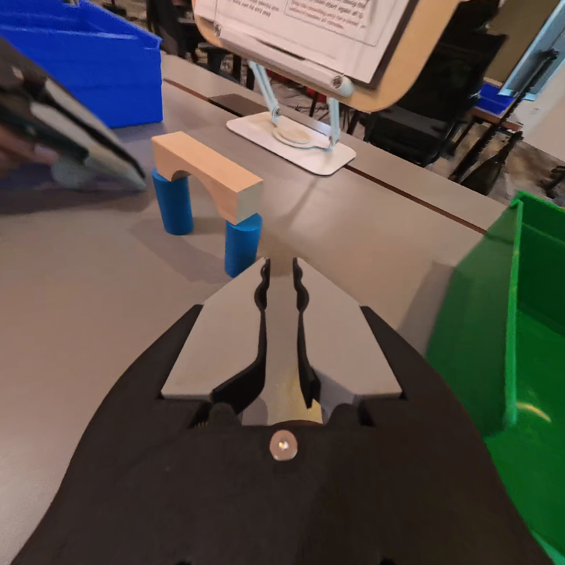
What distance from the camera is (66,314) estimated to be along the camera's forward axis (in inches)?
6.98

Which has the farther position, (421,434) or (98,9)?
(98,9)

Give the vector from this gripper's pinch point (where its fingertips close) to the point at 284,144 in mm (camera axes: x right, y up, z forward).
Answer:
(4, 241, 286)

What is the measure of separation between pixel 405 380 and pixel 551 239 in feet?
1.041

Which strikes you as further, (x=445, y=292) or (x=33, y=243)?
(x=445, y=292)

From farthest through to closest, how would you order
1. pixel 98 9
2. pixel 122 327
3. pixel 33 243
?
pixel 98 9 > pixel 33 243 > pixel 122 327

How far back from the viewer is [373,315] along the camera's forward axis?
90 mm

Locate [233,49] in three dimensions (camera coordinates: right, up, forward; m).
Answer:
(-0.070, 0.332, 0.338)

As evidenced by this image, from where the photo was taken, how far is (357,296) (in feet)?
0.817

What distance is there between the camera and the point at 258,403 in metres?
0.166

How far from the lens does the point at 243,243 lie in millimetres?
196

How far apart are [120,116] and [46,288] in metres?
0.302

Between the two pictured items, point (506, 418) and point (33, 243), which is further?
point (33, 243)

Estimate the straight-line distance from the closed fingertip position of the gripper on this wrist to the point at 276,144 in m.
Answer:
0.365

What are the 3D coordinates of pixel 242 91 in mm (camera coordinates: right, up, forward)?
(-99, 474, 590)

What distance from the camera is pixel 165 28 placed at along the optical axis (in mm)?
1227

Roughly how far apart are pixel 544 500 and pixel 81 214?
0.448 meters

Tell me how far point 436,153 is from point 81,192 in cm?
200.0

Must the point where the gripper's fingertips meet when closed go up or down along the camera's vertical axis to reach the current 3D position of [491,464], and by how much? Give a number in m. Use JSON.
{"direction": "down", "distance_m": 0.053}

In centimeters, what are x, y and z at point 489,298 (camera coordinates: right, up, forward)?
(14.0, -1.1, 16.0)

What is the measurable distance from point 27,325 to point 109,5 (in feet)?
21.400

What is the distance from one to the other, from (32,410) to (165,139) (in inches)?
7.92

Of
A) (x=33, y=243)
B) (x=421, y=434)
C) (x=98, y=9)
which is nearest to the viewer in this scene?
(x=421, y=434)

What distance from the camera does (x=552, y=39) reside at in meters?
0.973

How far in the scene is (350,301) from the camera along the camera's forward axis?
98 mm

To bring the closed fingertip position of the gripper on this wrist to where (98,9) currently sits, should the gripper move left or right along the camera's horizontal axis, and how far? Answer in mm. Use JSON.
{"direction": "left", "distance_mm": 280}

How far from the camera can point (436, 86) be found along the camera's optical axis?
1362 mm
